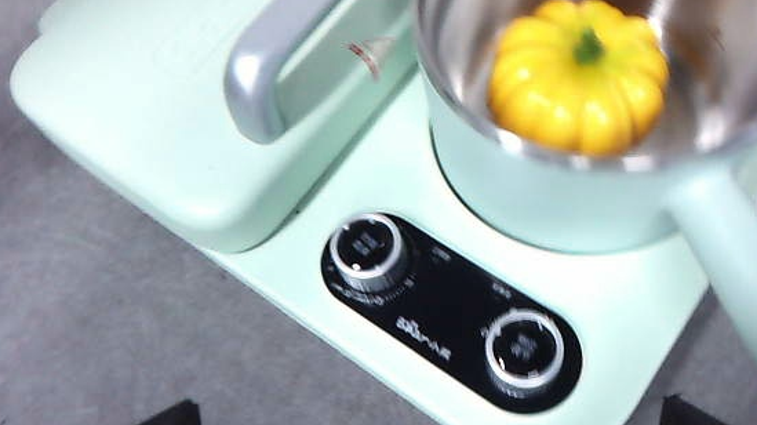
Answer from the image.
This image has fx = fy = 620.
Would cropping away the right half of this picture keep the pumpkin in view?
No
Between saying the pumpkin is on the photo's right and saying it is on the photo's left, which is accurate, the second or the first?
The first
